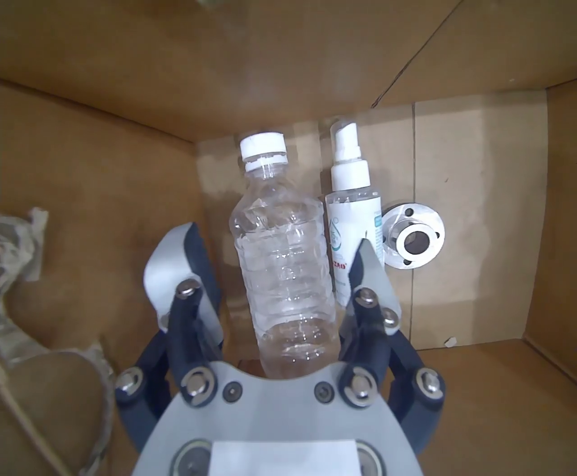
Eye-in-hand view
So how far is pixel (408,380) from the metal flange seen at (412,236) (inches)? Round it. about 5 in
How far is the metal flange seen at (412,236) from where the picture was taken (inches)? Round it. about 7 in
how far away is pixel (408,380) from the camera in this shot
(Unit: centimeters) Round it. about 7 cm
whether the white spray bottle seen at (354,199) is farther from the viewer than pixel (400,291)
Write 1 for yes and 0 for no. 0
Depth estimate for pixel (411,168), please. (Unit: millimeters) about 169 mm
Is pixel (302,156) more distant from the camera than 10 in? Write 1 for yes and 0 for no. 0
